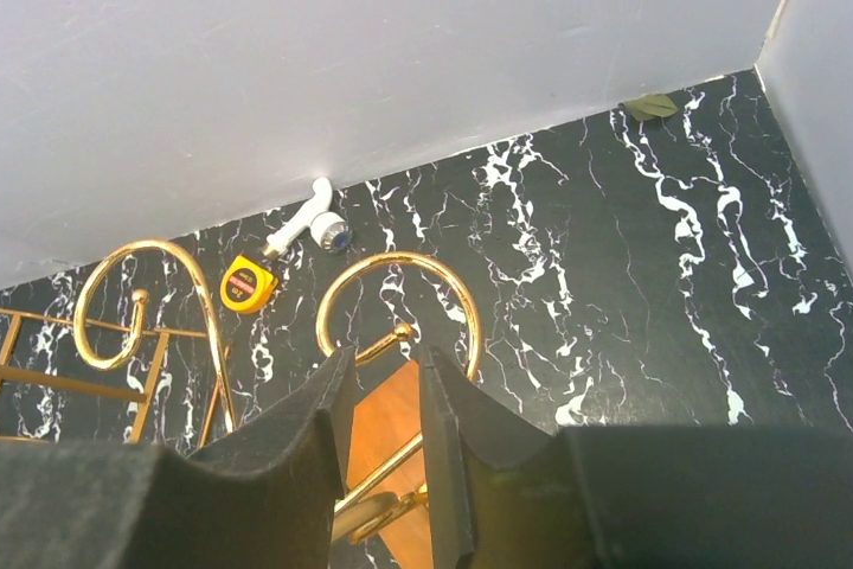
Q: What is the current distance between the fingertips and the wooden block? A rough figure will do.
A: 0.34 m, roughly.
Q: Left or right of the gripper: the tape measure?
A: Easy: left.
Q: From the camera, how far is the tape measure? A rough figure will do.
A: Around 0.57 m.
